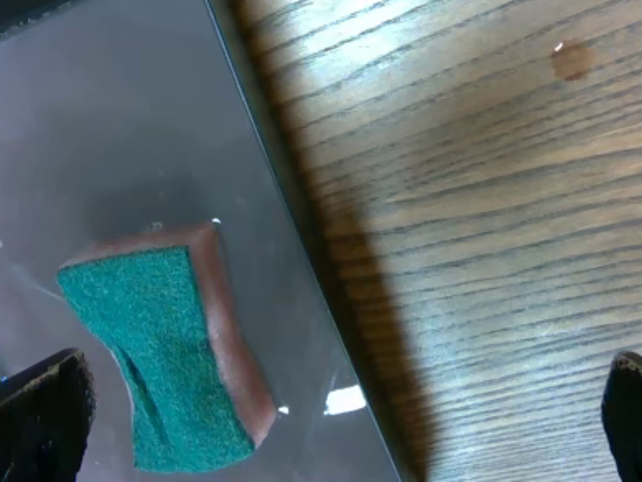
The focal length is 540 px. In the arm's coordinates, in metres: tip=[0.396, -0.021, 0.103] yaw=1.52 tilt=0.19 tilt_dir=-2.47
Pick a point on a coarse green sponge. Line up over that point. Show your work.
Coarse green sponge: pixel (132, 298)
Where the gripper would land: (384, 196)
Gap right in the picture ~ -0.088 m
Gap up in the picture ~ -0.034 m
Picture right, in the arm's axes = (cos(yaw), sin(yaw)) = (cos(1.52), sin(1.52)) = (0.051, 0.999)
Picture up, in the arm's axes = (-sin(yaw), cos(yaw)) = (-0.999, 0.051)
Move = gap right * picture right + gap up * picture up = -0.088 * (0.051, 0.999) + (-0.034) * (-0.999, 0.051) = (0.029, -0.090) m
New position = tip + move = (0.396, -0.021) + (0.029, -0.090) = (0.425, -0.111) m
Length of the move = sqrt(0.029**2 + (-0.090)**2) = 0.095 m
Lined up before moving (within 0.02 m)? 0.095 >= 0.02, so no
